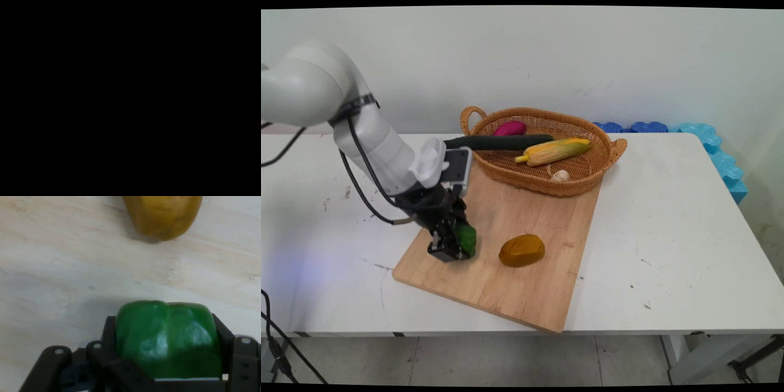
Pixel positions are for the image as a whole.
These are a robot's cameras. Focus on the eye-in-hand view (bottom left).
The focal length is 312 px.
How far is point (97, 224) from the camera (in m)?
0.253
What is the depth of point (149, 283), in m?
0.251
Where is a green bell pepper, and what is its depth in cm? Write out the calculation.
Pixel: (168, 338)
Edge pixels: (116, 340), (217, 338)
Size in the image = sqrt((217 - 116)^2 + (340 - 338)^2) = 101 px
Physical size: about 5.1 cm
Depth = focal length * physical size / size in the image = 312 * 5.1 / 101 = 15.8 cm
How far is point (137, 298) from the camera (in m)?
0.251
